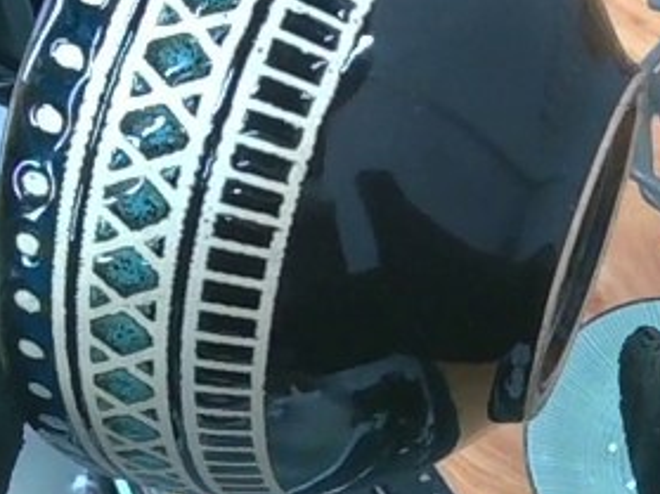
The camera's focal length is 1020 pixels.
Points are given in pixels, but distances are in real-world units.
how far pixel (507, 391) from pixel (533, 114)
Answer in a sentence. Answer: The 3D distance between pixel (507, 391) and pixel (533, 114) comes to 36 mm.
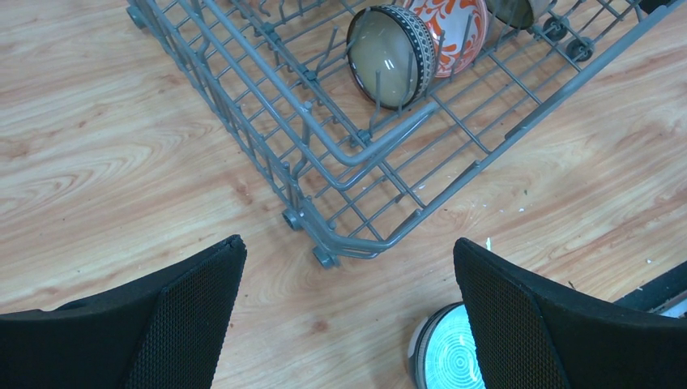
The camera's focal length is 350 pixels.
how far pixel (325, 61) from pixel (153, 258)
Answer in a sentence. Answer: The 3D distance between pixel (325, 61) and pixel (153, 258) comes to 318 mm.
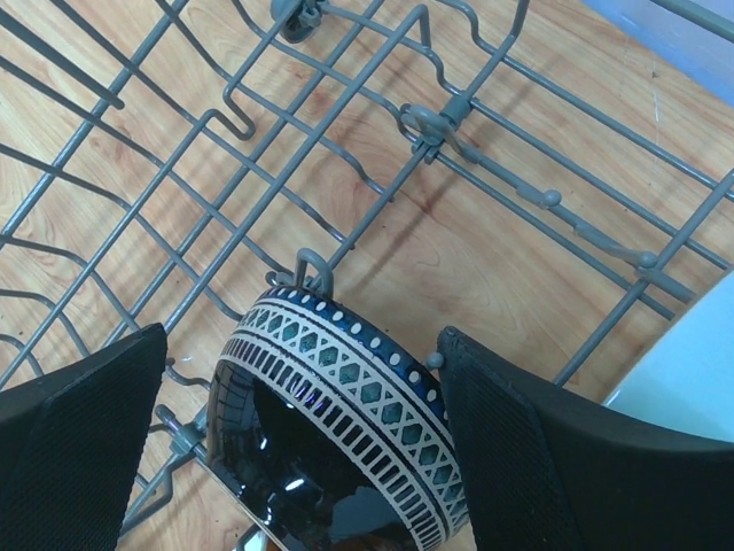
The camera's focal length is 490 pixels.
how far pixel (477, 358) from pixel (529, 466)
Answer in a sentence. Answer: The 3D distance between pixel (477, 358) and pixel (529, 466) comes to 34 mm.
